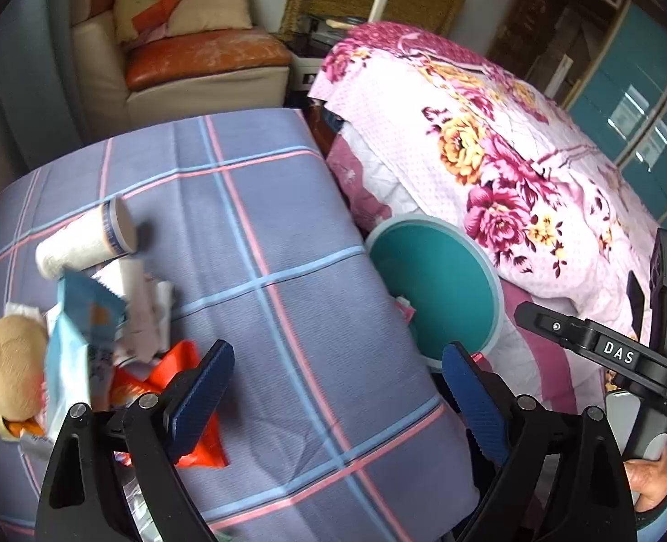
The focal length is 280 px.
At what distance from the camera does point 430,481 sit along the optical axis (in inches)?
6.95

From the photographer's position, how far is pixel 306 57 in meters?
1.08

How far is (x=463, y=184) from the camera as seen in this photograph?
0.42 metres

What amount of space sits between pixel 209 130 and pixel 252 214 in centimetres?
17.9

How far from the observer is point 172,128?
0.32 meters

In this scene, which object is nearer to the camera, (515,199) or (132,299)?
(132,299)

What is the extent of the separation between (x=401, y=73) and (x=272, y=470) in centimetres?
66.0

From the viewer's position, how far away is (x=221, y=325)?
0.686 feet

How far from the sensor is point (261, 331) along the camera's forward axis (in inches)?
8.50

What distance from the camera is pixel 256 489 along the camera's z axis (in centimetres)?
15.1

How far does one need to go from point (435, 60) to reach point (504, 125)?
11.49 inches

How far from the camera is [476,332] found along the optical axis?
1.271 feet

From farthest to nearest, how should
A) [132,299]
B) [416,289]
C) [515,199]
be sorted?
[416,289], [515,199], [132,299]

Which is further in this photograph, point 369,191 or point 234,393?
point 369,191

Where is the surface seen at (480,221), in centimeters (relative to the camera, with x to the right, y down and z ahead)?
(24.3, -8.1, 41.1)

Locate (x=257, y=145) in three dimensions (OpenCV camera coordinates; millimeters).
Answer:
(-101, -165, 333)

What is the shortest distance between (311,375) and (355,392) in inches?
1.50
